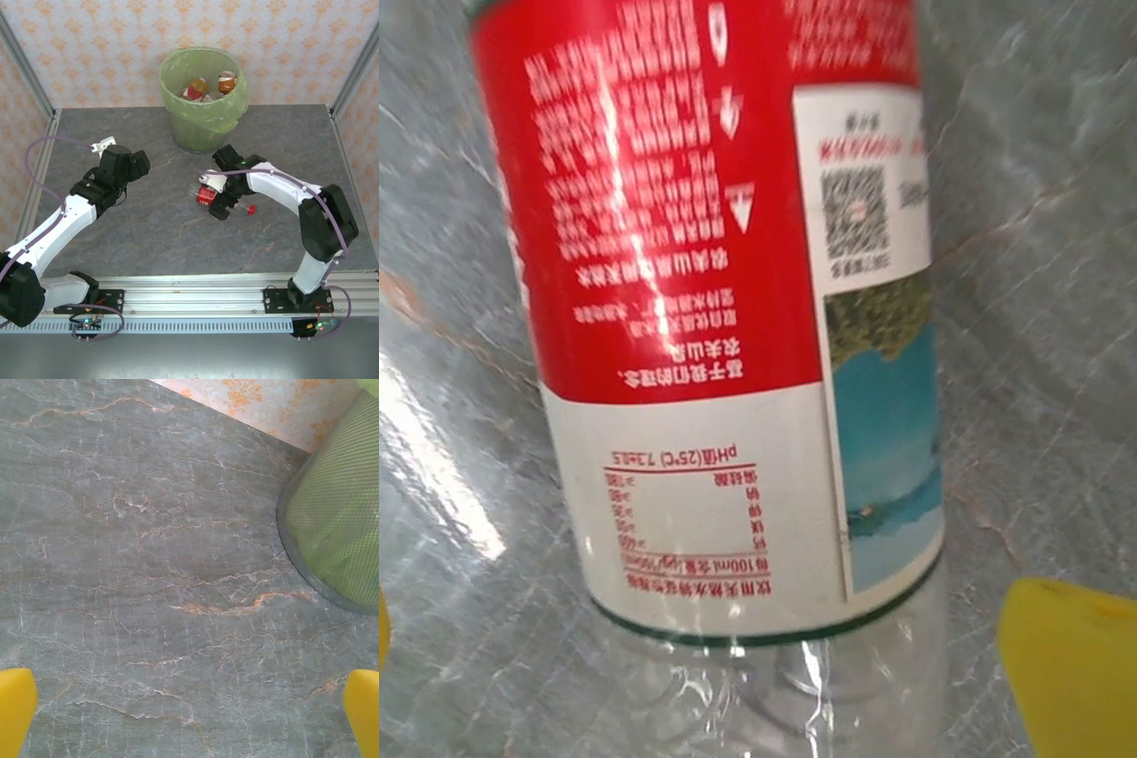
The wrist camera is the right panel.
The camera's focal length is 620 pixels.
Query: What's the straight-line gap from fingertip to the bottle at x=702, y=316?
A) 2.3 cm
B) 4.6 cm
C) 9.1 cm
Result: B)
